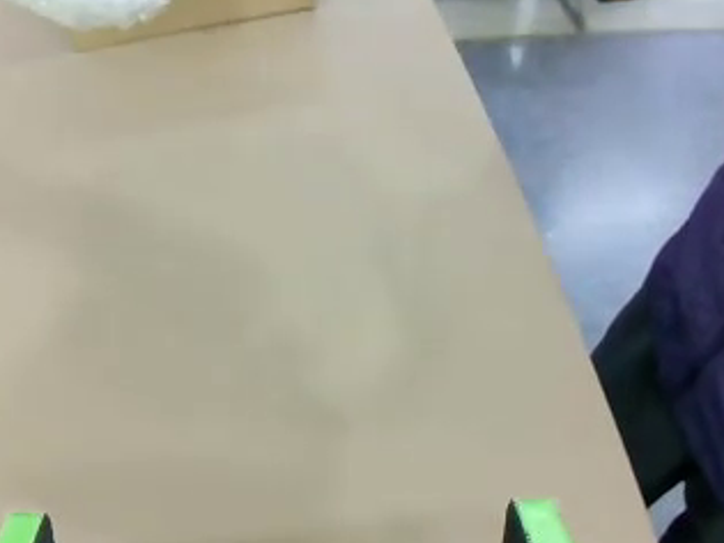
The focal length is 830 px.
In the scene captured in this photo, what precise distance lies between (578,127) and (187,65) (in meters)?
1.520

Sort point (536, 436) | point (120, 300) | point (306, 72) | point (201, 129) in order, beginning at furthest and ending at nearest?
point (306, 72) > point (201, 129) > point (120, 300) > point (536, 436)

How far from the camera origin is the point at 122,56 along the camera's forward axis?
0.749 meters

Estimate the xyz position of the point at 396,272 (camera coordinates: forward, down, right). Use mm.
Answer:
(601, 1, 25)

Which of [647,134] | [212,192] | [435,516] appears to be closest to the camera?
[435,516]

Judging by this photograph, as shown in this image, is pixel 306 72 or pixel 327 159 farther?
pixel 306 72

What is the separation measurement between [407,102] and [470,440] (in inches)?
12.61

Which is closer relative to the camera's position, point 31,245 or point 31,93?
point 31,245

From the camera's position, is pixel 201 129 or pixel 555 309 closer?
pixel 555 309

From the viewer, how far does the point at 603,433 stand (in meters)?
0.526

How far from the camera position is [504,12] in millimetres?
2366

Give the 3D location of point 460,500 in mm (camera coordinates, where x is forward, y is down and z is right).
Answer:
(496, 138, 62)

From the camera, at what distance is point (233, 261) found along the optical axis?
0.602 metres

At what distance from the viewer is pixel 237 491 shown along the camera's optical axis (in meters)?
0.493

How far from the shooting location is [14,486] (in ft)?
1.584

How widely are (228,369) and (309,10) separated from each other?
41.2 centimetres

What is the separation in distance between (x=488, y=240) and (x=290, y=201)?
15.3cm

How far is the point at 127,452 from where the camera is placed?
504mm

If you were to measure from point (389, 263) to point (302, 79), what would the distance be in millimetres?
220

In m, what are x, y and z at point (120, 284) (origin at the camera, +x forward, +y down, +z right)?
(0.586, 0.009, -0.173)

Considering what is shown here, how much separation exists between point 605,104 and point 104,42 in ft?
5.430

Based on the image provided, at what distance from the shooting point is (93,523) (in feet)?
1.551

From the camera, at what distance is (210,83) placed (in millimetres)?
725
